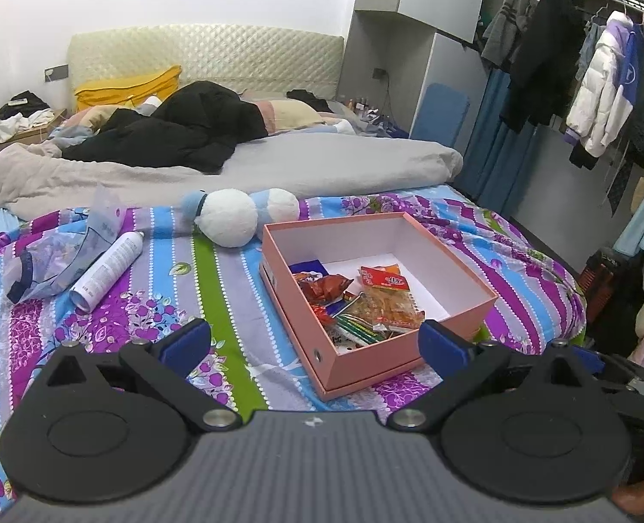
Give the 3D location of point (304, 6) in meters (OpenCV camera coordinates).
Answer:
(-0.113, -1.716, 1.668)

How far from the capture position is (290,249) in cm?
65.1

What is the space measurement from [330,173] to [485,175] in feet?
6.73

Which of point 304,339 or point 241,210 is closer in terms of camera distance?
point 304,339

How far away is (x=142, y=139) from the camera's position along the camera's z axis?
769mm

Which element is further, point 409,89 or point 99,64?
point 409,89

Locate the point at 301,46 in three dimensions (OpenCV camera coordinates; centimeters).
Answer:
(-12.7, -141.8, 178.8)

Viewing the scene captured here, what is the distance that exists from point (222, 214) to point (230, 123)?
51.3 centimetres

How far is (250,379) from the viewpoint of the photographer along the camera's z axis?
0.46m

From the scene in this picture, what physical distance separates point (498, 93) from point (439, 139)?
0.89 metres

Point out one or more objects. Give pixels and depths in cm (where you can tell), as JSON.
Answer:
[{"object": "striped bed sheet", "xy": [221, 287], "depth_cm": 60.3}, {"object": "crumpled clear bag", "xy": [53, 260]}, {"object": "snack packets", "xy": [359, 300], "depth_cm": 57.3}, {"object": "pink box", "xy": [407, 351], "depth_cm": 46.1}, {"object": "white spray can", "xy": [109, 270], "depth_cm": 51.9}]

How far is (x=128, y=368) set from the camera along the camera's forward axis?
77 millimetres

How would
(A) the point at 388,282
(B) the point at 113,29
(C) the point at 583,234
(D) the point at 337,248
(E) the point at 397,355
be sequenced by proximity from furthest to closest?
1. (C) the point at 583,234
2. (B) the point at 113,29
3. (D) the point at 337,248
4. (A) the point at 388,282
5. (E) the point at 397,355

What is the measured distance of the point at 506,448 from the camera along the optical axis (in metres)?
0.05

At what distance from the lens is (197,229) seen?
708mm

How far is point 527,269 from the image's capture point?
0.81 metres

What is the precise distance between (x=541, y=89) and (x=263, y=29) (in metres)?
1.67

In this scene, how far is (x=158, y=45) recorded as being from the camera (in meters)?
1.40
